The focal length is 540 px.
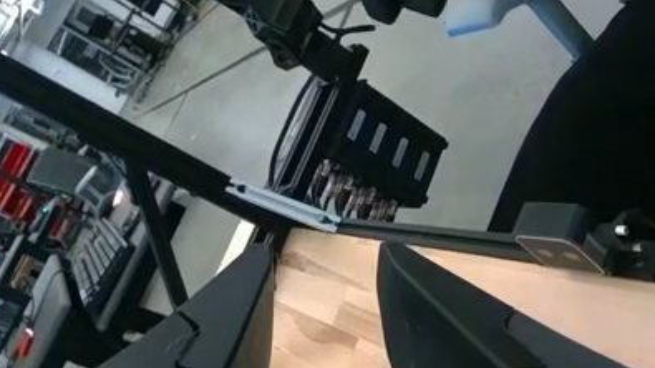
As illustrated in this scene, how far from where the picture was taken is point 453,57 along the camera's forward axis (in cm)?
217.0

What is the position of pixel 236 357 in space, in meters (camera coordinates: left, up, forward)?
(0.011, -0.021, 0.065)

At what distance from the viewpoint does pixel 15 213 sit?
4044 millimetres

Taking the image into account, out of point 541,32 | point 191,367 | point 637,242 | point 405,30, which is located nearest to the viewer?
point 191,367

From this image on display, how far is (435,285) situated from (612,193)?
532 mm

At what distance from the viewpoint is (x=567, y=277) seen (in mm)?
373

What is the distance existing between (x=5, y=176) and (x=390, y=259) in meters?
4.586

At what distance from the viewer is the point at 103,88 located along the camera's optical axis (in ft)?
17.055

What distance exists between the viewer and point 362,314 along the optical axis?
525 mm

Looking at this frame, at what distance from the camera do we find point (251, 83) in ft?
13.090

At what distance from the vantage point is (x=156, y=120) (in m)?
5.286

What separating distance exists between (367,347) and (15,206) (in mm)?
4345

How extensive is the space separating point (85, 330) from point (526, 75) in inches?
58.31

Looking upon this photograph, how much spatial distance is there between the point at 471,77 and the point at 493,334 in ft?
6.684

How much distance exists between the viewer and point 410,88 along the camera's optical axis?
2305mm

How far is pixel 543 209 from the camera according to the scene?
0.346 meters

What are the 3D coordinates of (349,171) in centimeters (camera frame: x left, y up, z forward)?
(-2.9, 1.8, 77.0)

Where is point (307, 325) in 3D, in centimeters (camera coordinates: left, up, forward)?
(2.3, -15.3, 58.7)

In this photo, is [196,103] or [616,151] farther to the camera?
[196,103]

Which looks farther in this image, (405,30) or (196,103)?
(196,103)

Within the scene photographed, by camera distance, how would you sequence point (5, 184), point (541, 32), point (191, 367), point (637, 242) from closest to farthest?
point (191, 367)
point (637, 242)
point (541, 32)
point (5, 184)

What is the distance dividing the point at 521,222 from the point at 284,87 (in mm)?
3111
